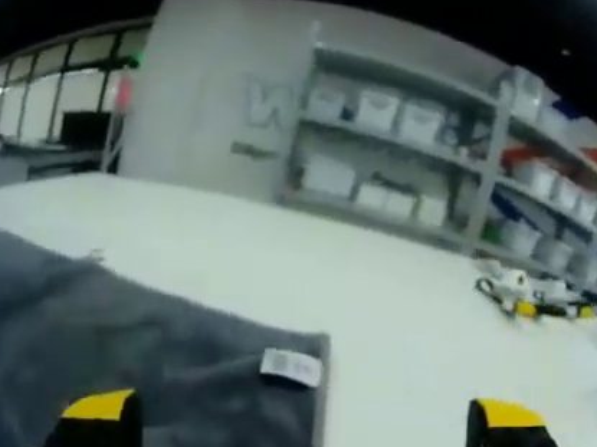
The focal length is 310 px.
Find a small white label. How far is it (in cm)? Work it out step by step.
Pixel: (291, 367)
Edges: (263, 358), (321, 374)
Apparent size = sqrt((321 - 263)**2 + (374 - 358)**2) = 60 px
Real size ~ 5.3 cm
Distance = focal length * real size / apparent size = 310 * 5.3 / 60 = 27.4 cm
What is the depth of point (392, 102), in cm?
183.1
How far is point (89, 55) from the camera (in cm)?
275.4
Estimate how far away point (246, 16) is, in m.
2.15
